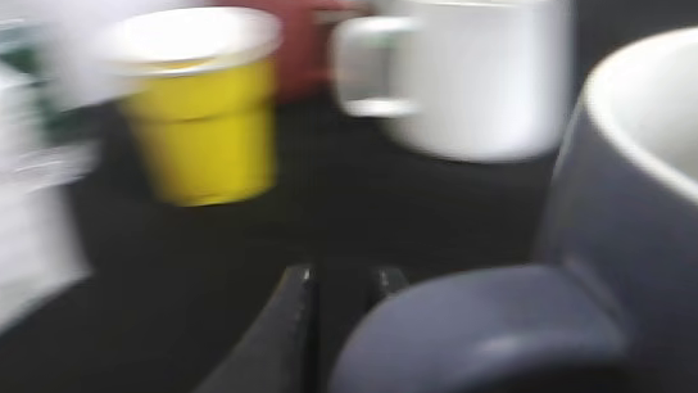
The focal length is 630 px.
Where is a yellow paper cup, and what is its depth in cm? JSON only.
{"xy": [196, 63], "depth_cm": 28.1}
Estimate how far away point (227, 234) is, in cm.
29.3
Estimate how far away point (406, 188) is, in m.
0.319
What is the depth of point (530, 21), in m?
0.303
